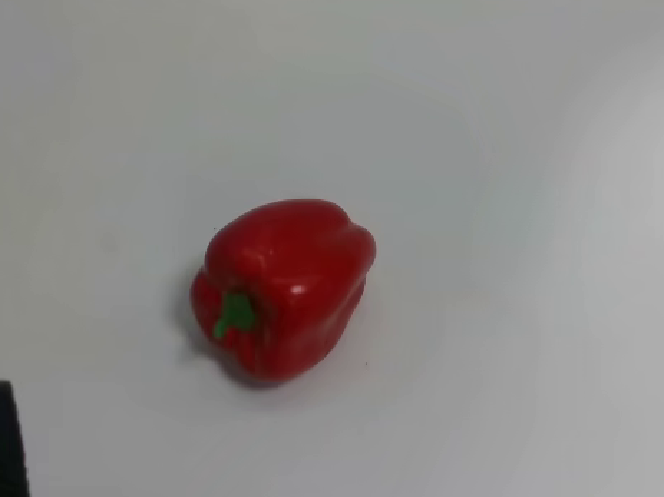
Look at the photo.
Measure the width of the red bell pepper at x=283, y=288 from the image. 7.7 cm.
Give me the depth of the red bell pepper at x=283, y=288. 37.1 cm.
